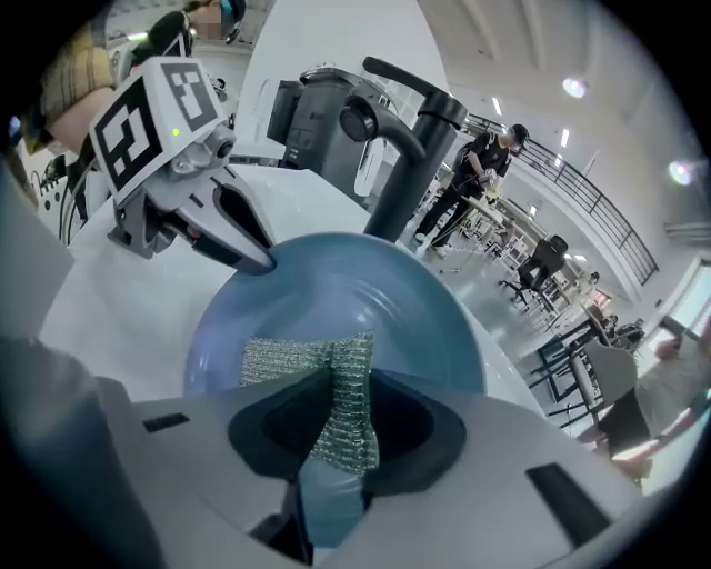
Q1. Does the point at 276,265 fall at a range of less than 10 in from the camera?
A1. yes

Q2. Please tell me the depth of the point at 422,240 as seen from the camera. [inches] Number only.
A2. 70.1

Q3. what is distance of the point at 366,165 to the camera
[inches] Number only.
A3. 41.6

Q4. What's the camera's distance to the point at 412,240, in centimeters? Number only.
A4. 174.7

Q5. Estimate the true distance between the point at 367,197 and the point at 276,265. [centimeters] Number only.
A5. 142.1

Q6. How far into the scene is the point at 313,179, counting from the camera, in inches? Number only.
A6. 13.2

